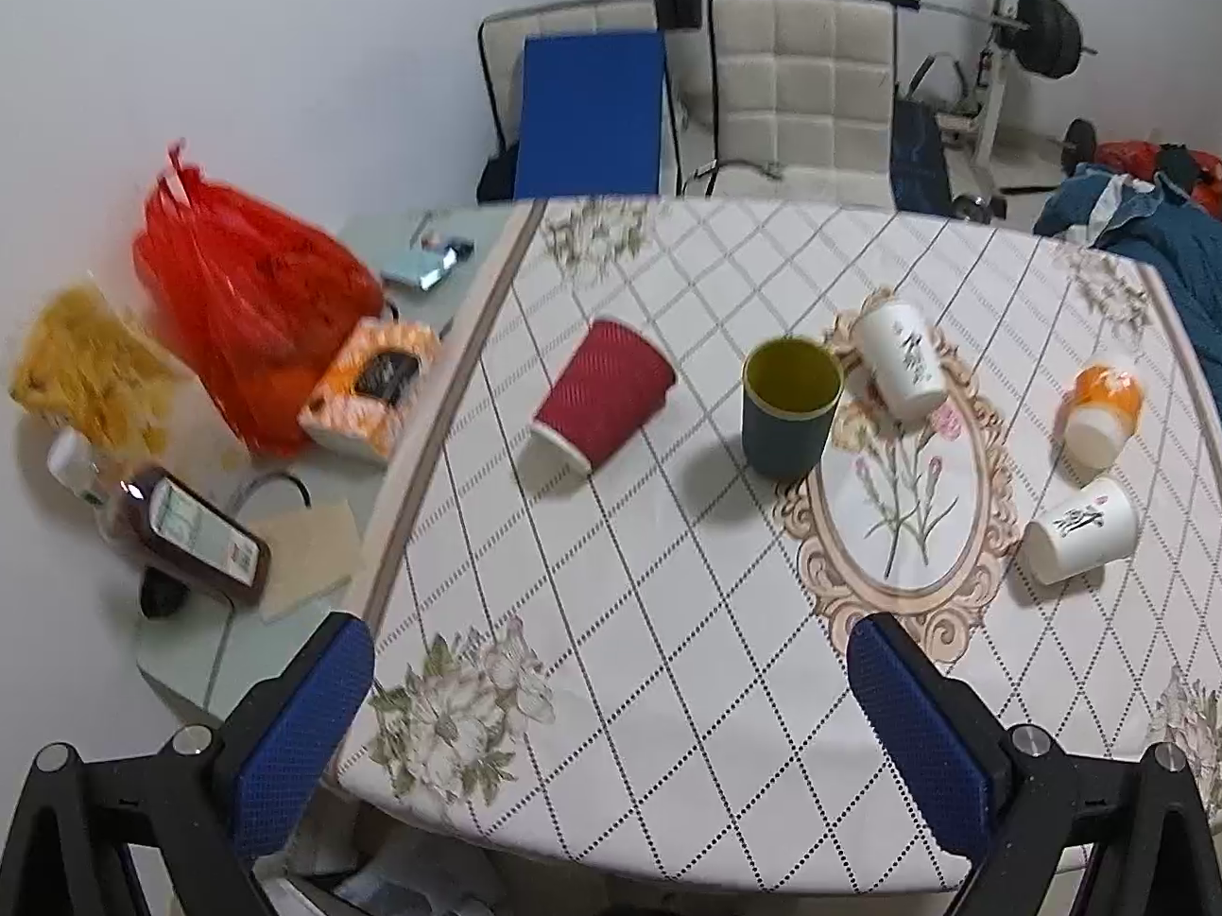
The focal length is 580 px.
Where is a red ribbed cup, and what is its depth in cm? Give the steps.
Position in the image: (601, 396)
Endpoints: (570, 448), (645, 337)
Size in pixels = √((645 − 570)² + (448 − 337)²) = 134 px
Actual size ≈ 10.6 cm
Distance from the camera = focal length × actual size ÷ size in pixels = 580 × 10.6 ÷ 134 = 45.9 cm
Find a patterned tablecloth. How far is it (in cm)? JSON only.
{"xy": [661, 656], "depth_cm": 39.9}
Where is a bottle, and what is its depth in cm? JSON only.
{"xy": [188, 538], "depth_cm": 38.4}
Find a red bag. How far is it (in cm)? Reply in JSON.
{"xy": [249, 306], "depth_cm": 48.5}
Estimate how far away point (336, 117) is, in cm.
70.7
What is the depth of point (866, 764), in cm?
32.9
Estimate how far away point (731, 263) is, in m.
0.595
